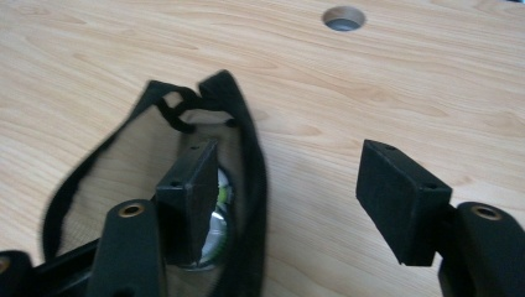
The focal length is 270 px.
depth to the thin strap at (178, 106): 22.1 centimeters.
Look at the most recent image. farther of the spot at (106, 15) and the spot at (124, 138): The spot at (106, 15).
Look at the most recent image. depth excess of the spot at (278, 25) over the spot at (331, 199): 11.5 centimeters.
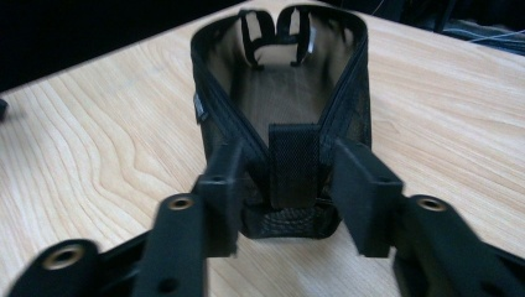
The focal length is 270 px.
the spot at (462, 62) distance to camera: 27.7 centimeters.
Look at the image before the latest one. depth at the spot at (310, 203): 20.2 centimeters.
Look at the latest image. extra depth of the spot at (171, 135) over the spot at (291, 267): 7.7 centimeters.
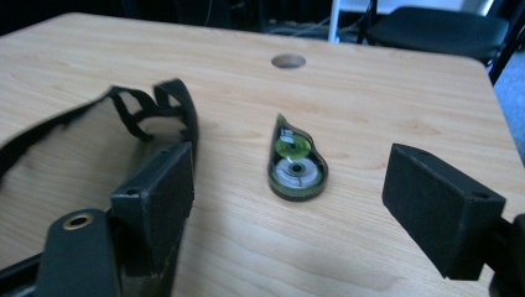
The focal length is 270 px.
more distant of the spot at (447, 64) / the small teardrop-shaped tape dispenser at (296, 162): The spot at (447, 64).
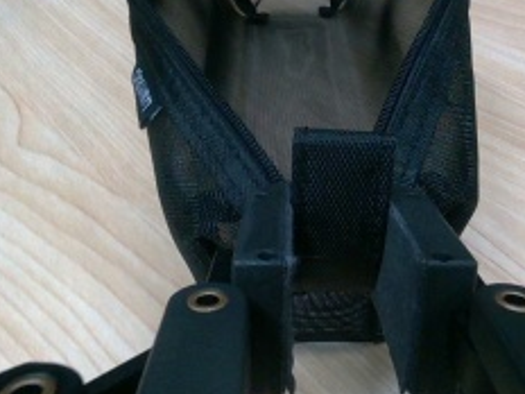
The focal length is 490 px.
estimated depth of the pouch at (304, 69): 23.8 centimeters.
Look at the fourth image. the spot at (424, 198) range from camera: 9.1 centimeters.
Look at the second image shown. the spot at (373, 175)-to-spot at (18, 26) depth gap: 25.9 centimeters.
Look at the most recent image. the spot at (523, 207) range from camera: 17.9 centimeters.
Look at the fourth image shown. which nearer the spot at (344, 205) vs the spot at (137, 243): The spot at (344, 205).
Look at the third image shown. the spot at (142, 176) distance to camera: 7.4 centimeters.
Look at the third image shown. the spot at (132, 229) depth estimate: 6.6 centimeters.
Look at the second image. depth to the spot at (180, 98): 25.7 centimeters.
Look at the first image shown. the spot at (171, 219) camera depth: 7.3 centimeters.
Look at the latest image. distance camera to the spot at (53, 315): 16.2 centimeters.
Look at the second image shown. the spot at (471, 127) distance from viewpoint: 21.0 centimeters.
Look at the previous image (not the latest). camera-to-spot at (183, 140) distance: 26.8 centimeters.
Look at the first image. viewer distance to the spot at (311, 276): 17.6 centimeters.
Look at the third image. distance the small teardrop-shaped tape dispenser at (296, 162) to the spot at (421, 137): 13.1 centimeters.
